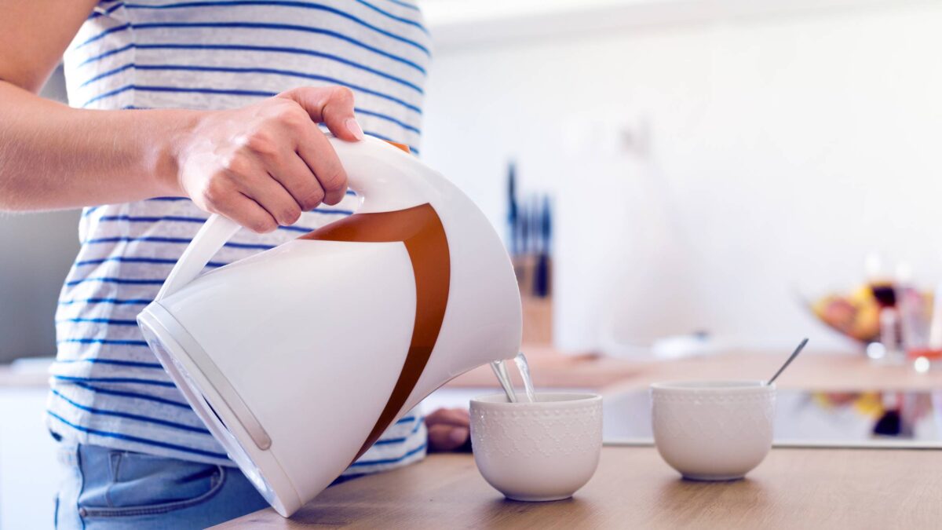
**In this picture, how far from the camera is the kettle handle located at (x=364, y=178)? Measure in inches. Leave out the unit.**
39.2

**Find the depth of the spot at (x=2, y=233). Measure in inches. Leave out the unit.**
114.3

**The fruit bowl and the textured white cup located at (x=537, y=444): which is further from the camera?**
fruit bowl

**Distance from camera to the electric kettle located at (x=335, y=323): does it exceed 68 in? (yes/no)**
No

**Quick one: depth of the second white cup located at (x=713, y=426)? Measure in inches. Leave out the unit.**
44.3

